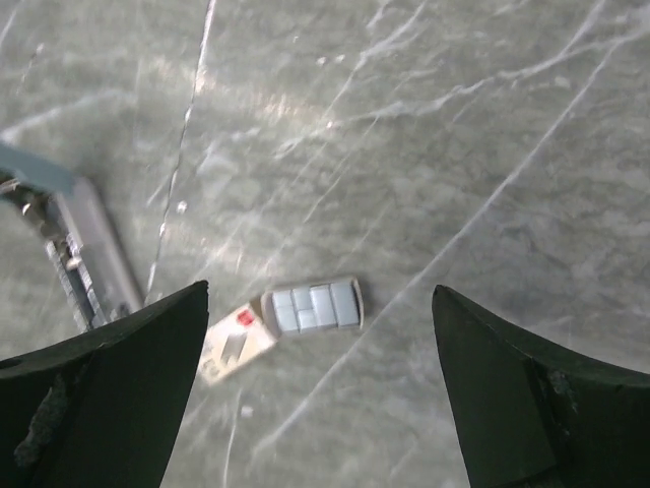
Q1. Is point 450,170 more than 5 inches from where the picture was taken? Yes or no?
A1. Yes.

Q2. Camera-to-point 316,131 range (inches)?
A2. 9.2 inches.

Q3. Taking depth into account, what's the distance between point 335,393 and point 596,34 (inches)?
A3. 10.1 inches.

